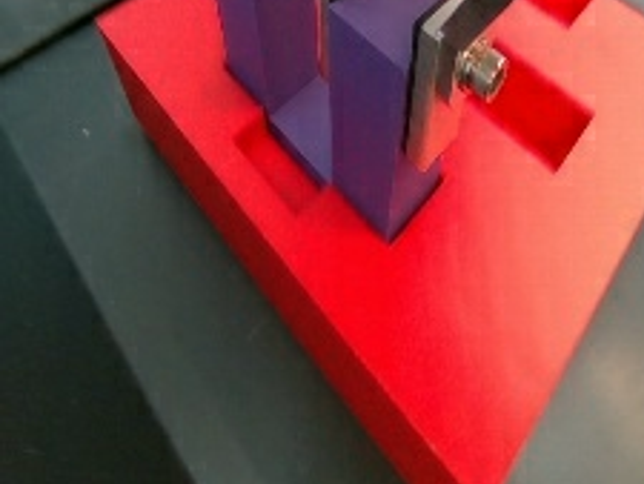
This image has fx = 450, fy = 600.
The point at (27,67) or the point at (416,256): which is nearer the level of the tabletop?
The point at (27,67).
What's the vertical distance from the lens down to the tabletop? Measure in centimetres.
19.1 cm.
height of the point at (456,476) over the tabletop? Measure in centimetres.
5.2 cm.
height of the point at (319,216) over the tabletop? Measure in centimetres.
5.2 cm.
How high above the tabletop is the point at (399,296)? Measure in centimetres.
5.2 cm.
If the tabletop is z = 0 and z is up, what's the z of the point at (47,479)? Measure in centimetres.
6.0 cm.
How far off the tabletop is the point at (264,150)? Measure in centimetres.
4.1 cm.
